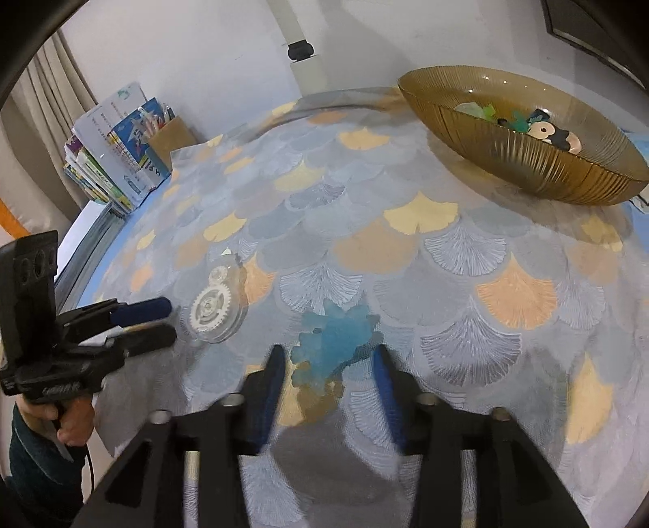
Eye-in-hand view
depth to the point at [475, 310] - 5 inches
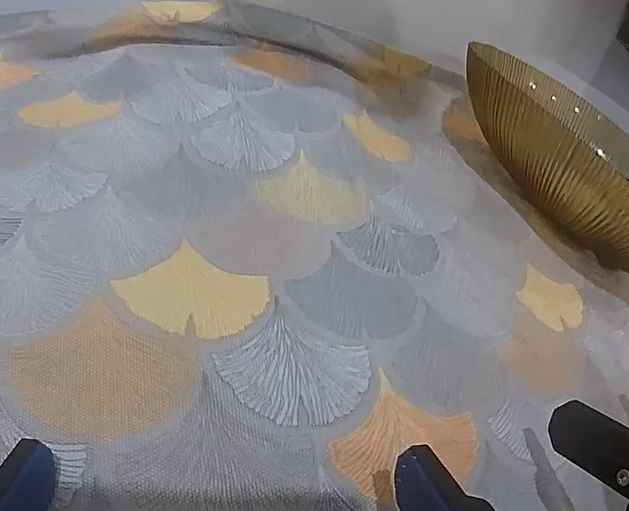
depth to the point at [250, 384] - 5 inches
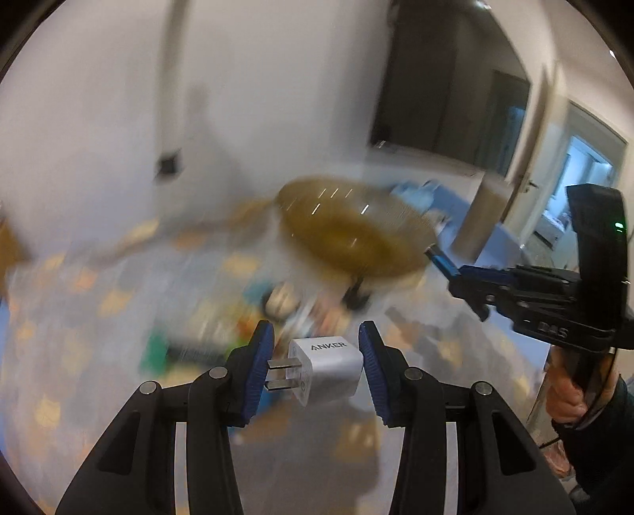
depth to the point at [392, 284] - 14 inches
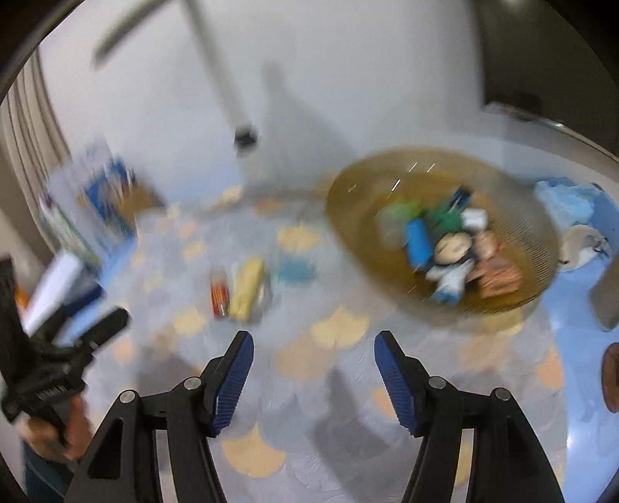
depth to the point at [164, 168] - 18 inches
